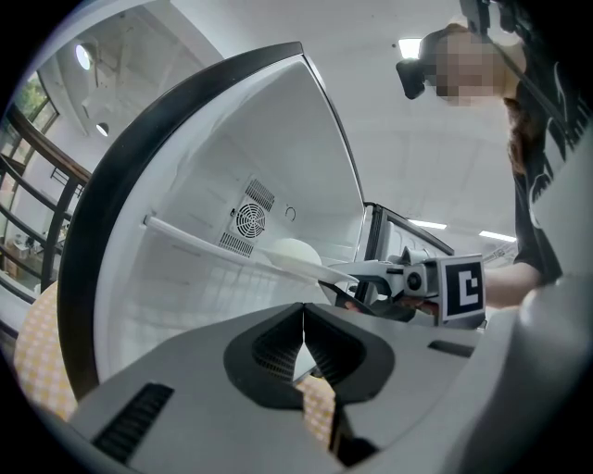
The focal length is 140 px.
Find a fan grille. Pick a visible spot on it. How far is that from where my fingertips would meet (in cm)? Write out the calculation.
Where the fingertips would meet: at (309, 300), depth: about 11.0 cm
Fan grille: at (250, 216), depth: about 31.1 cm
Ahead = object depth - fingertip depth = 31.1 - 11.0 = 20.1 cm
Right of the fingertips: about -12.1 cm
Down from the fingertips: about -10.1 cm
Straight-line distance = sqrt(ahead^2 + right^2 + down^2) = sqrt(20.1^2 + (-12.1)^2 + (-10.1)^2) = 25.5 cm
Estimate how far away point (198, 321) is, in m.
0.224
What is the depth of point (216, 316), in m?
0.264
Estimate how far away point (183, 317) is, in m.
0.203
